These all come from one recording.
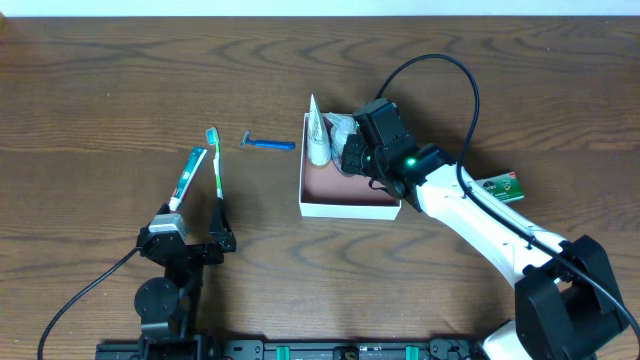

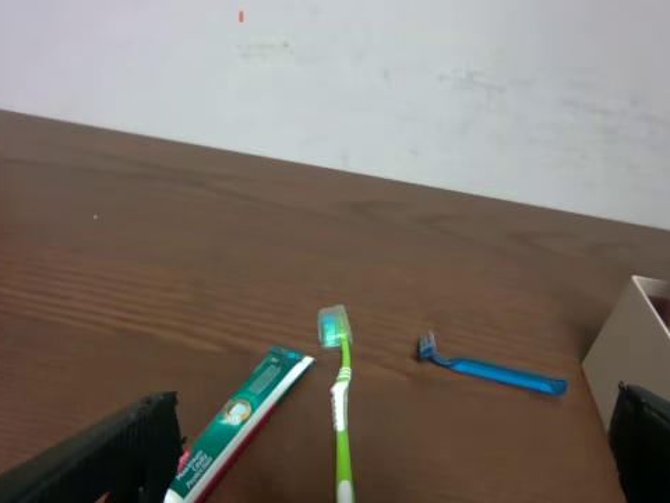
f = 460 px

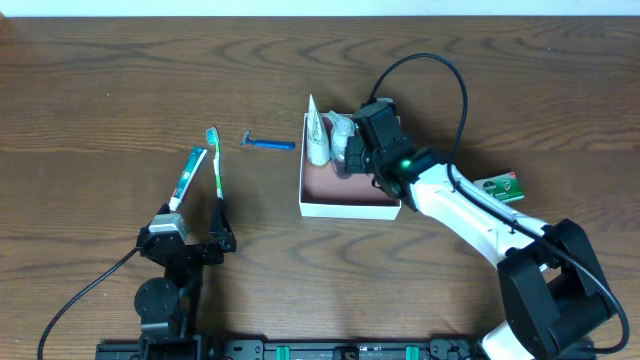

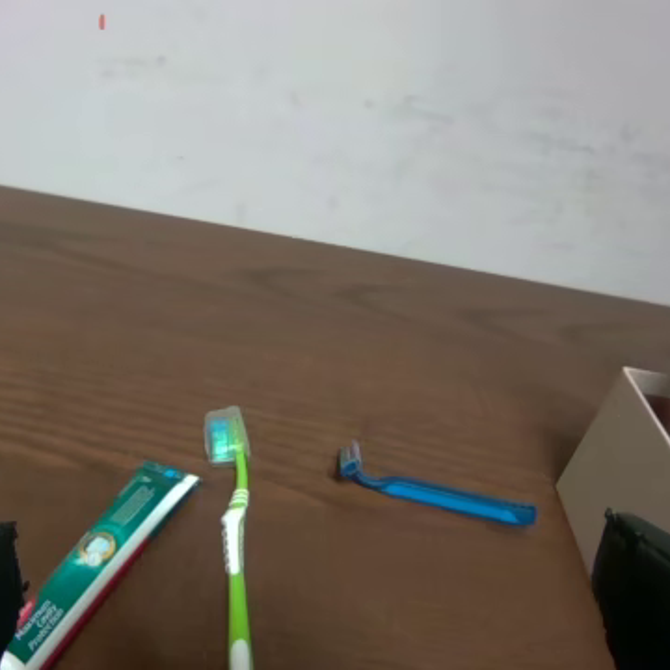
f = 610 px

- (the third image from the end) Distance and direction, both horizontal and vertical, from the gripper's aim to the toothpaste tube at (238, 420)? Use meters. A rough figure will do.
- Move 0.08 meters left and 0.12 meters down to align with the toothpaste tube at (238, 420).
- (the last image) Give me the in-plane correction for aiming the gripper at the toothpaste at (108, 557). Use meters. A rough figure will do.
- About 0.08 meters left and 0.12 meters down.
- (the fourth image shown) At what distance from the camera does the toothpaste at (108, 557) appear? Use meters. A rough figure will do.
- Around 0.26 meters.
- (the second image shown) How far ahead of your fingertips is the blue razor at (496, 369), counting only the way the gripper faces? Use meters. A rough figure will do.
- 0.19 meters or so.
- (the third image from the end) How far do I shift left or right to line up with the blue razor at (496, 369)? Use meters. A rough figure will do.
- About 0.08 meters right, I think.
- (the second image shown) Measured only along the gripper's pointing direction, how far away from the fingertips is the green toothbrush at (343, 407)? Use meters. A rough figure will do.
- The green toothbrush at (343, 407): 0.14 meters.
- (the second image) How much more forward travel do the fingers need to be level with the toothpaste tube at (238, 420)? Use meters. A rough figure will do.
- Approximately 0.11 meters.
